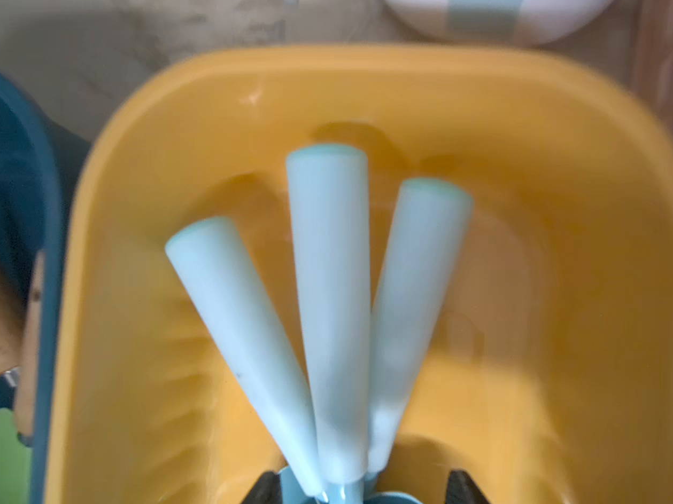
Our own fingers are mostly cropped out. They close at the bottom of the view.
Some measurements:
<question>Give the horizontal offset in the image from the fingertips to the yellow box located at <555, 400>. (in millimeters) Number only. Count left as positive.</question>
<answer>-69</answer>
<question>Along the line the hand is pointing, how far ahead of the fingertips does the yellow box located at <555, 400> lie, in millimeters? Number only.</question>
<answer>38</answer>
